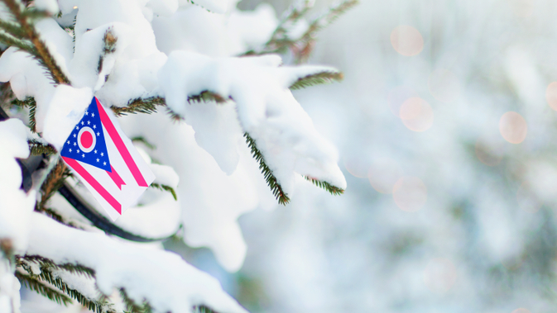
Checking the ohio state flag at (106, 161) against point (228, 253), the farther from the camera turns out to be point (228, 253).
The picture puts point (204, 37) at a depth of 653mm.
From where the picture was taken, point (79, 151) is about 445mm away.
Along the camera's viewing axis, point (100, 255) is 464mm out.
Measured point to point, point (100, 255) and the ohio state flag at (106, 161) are 75mm apart.
